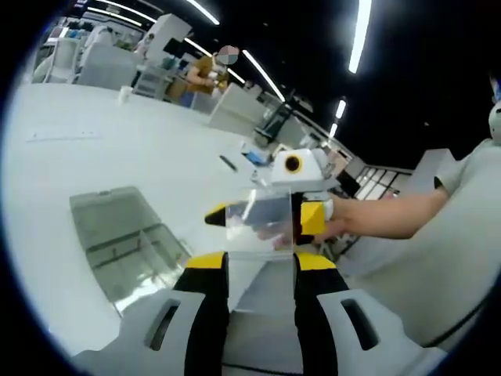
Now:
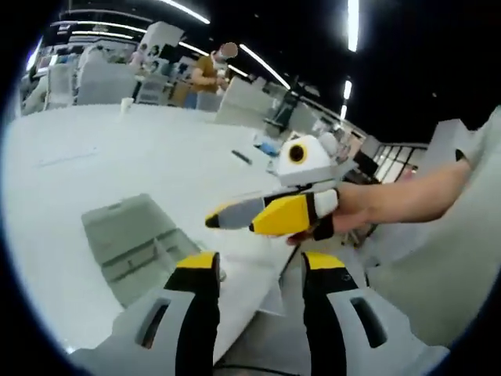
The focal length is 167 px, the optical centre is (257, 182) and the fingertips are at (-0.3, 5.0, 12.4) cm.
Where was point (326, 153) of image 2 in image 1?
[318, 167]
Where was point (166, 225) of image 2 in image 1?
[151, 220]
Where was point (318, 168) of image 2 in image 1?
[310, 180]
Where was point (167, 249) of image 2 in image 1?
[151, 242]
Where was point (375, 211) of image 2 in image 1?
[359, 223]
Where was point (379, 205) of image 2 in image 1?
[363, 218]
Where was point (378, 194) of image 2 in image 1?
[364, 208]
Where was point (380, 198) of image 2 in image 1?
[365, 212]
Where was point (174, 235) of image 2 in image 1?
[157, 230]
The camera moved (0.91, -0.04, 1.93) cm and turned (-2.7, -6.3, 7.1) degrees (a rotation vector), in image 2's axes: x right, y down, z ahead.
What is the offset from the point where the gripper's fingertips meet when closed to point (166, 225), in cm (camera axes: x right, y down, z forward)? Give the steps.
Same point in image 1: (151, 220)
Lens distortion: too large to triangulate
Depth by eye ≈ 26.4 cm
Right of the camera ≈ -16.6 cm
Down from the camera ≈ 8.0 cm
Offset = (right, down, depth) − fingertips = (-16.6, 8.0, 26.4) − (-0.3, 5.0, 12.4) = (-16.3, 3.0, 14.0) cm
Would the fingertips close on that exact spot? no
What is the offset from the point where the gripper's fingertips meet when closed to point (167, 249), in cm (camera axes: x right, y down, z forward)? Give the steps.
Same point in image 1: (151, 242)
Lens distortion: too large to triangulate
Depth by eye ≈ 24.0 cm
Right of the camera ≈ -15.5 cm
Down from the camera ≈ 11.6 cm
Offset = (right, down, depth) − fingertips = (-15.5, 11.6, 24.0) − (-0.3, 5.0, 12.4) = (-15.2, 6.6, 11.6) cm
Would the fingertips close on that exact spot? no
